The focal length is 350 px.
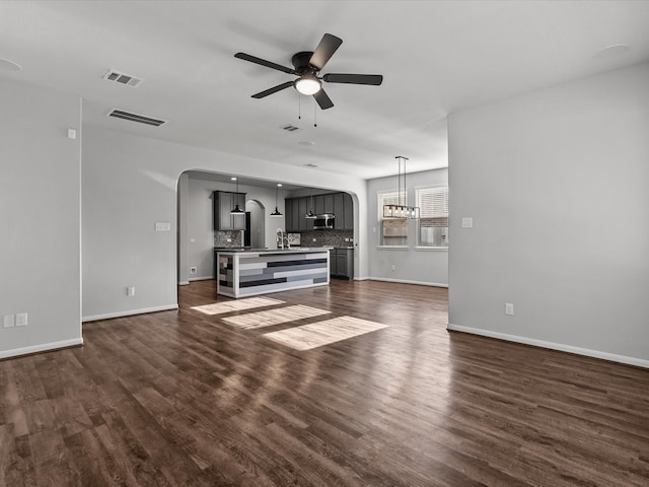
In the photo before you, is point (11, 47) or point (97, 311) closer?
point (11, 47)

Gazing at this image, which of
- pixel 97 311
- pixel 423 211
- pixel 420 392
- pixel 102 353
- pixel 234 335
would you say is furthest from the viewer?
pixel 423 211

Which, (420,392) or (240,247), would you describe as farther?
(240,247)

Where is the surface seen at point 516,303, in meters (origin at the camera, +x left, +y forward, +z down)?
(-2.22, 4.03, 0.70)

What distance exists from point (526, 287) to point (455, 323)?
3.21ft

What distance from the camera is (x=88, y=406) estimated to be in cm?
250

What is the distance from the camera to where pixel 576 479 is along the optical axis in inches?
67.9

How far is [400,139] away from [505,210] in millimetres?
2329

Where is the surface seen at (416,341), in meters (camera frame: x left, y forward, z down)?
(-1.07, 4.05, 1.14)

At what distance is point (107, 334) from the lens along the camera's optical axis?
4.38 metres

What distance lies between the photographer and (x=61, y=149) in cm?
388

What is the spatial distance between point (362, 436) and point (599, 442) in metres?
1.39

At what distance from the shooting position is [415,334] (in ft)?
14.3

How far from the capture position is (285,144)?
19.9 ft

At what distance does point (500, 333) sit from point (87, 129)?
6234mm

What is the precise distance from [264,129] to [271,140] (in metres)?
0.59

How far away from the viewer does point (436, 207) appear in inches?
336

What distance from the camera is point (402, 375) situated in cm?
305

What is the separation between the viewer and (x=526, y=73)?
11.4 ft

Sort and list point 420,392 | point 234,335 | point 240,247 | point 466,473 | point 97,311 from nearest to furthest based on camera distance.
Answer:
point 466,473
point 420,392
point 234,335
point 97,311
point 240,247

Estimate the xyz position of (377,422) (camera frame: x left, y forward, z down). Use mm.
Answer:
(-346, 2264, 1164)

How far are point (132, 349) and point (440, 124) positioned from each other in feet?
16.0
